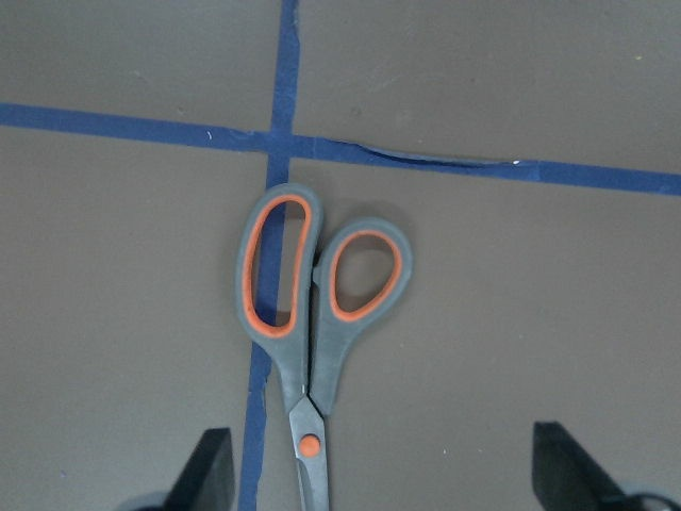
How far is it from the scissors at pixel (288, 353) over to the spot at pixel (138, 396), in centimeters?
It comes to 7.6 centimetres.
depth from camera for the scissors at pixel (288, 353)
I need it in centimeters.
Its depth is about 22.1 centimetres.
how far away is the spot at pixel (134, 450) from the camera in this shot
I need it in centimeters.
The spot at pixel (134, 450) sits about 23.4 centimetres away.
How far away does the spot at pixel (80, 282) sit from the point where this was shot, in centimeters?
22.5 centimetres.
